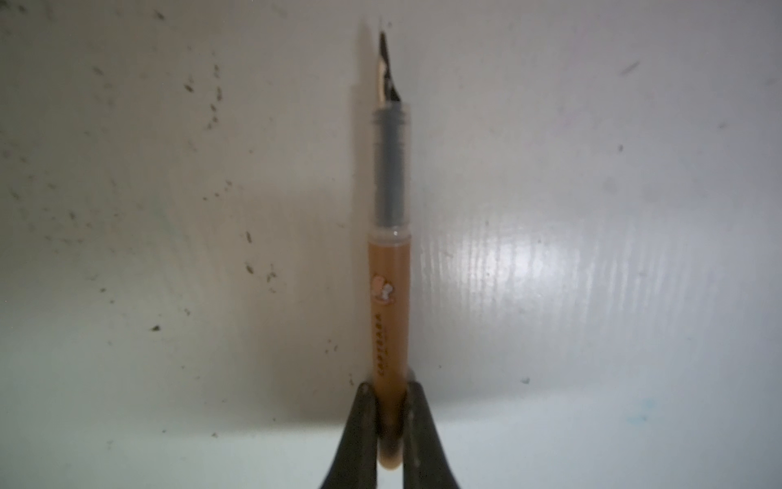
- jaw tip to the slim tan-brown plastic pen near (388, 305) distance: 4 cm
